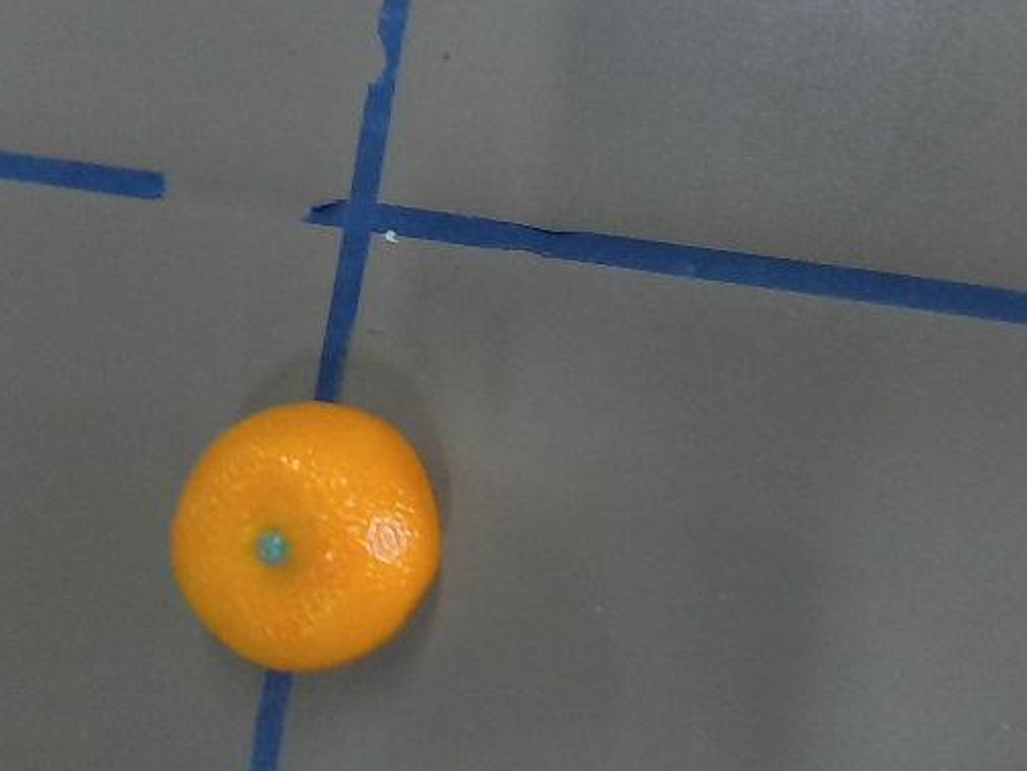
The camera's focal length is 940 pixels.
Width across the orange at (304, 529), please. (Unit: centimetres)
7.4cm

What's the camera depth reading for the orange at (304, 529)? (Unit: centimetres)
25.7cm

